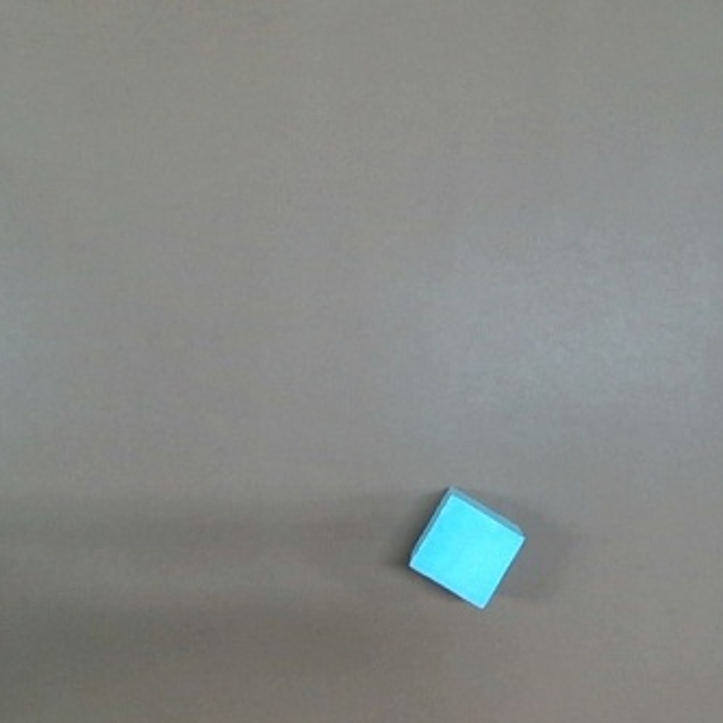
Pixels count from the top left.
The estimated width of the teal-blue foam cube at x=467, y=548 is 63 mm.
